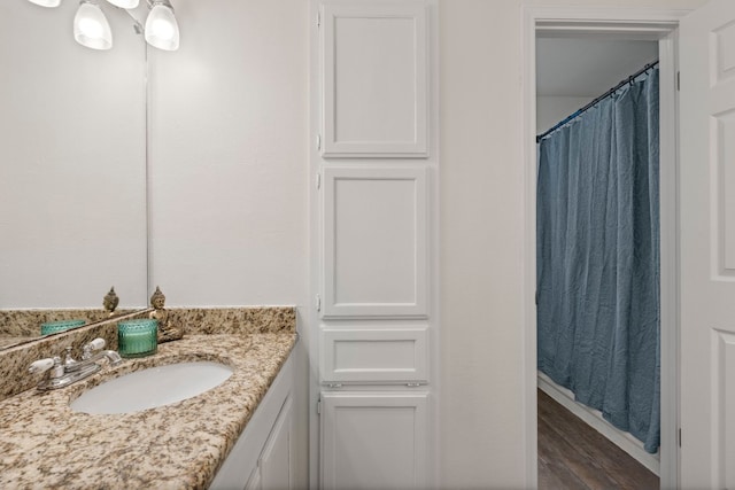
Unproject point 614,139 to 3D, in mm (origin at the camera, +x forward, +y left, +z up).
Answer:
(2016, -1451, 619)

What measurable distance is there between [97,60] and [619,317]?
2649 mm

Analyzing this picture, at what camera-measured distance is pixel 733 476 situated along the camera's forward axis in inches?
49.8

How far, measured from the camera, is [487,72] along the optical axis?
142cm

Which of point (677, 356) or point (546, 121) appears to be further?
point (546, 121)

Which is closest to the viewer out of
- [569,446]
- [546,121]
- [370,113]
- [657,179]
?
[370,113]

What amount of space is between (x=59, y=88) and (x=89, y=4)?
0.29m

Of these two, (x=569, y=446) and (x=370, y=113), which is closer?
(x=370, y=113)

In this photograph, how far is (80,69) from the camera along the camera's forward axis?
1039 mm

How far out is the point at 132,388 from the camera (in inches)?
37.5

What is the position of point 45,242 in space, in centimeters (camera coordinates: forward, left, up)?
(95, 89, 1)

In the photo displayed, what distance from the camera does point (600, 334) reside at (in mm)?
2188

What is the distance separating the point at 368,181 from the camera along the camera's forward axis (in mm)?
1339

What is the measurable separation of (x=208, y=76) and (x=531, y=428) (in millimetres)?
1921

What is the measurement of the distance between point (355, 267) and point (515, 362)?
76 centimetres

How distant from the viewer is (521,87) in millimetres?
1408

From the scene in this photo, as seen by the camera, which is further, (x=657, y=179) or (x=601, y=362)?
(x=601, y=362)

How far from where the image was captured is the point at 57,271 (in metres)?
1.00

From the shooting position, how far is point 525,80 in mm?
1405

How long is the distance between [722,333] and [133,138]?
2.31m

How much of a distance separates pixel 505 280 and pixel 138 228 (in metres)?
1.45

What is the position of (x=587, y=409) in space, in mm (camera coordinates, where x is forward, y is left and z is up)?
(2361, -1511, -1128)

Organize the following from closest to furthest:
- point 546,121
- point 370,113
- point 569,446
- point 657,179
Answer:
point 370,113
point 657,179
point 569,446
point 546,121
